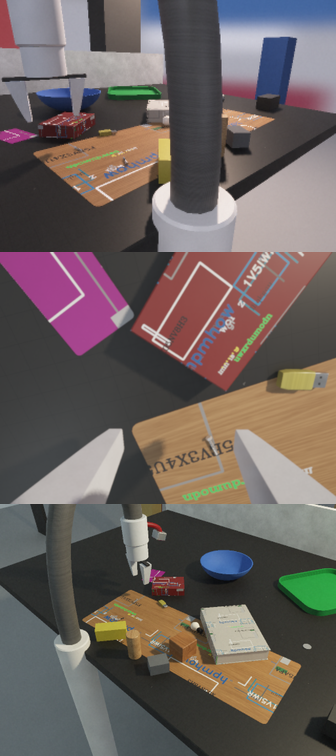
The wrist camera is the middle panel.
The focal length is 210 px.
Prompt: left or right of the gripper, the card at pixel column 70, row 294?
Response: left

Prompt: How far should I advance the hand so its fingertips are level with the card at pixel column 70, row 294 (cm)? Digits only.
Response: 4.9

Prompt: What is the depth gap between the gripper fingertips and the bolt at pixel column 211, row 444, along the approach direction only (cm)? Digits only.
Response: 4.9

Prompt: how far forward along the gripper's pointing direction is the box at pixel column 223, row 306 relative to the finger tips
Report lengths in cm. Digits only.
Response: 2.6

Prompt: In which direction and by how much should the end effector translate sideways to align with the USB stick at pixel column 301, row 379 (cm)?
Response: 9.4 right

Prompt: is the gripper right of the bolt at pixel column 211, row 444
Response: Nope

